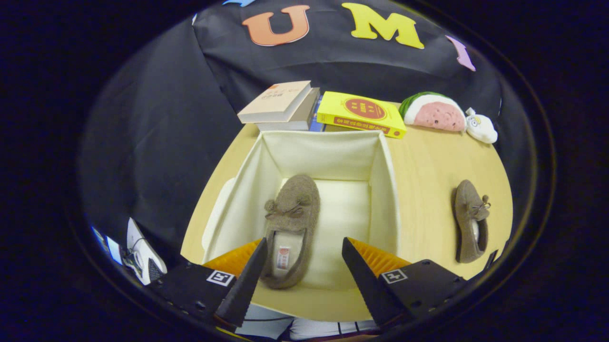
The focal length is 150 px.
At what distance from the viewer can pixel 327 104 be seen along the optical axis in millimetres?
420

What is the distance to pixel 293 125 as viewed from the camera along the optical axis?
15.56 inches

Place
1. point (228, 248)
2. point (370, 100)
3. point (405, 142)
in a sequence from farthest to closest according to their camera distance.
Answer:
point (370, 100), point (405, 142), point (228, 248)

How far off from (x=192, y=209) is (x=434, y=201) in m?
1.028

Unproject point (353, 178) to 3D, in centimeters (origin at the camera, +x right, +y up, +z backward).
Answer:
(8.9, -1.2, -29.9)

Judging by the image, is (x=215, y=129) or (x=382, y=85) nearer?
(x=382, y=85)

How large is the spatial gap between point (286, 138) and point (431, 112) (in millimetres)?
493

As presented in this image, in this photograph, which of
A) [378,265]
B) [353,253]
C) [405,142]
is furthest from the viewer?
[405,142]

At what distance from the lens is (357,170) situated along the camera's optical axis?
270 millimetres

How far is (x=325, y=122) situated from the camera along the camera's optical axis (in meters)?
0.417

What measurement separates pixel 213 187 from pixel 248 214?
9.59 inches

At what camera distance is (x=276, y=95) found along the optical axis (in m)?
0.448

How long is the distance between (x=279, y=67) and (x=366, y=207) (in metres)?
0.771

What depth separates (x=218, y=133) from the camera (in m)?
0.732

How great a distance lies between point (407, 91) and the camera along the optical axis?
54.7 centimetres

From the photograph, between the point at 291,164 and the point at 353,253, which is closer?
the point at 353,253

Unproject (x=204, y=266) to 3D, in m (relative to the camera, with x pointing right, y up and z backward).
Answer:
(-0.074, -0.076, -0.068)

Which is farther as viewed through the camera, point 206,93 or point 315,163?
point 206,93

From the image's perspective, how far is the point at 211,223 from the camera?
0.950ft

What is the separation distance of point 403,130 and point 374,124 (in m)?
0.097

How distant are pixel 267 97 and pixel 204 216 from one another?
466 millimetres

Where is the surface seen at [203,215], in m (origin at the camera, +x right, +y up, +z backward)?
(-0.266, -0.122, -0.305)

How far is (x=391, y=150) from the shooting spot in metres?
0.375
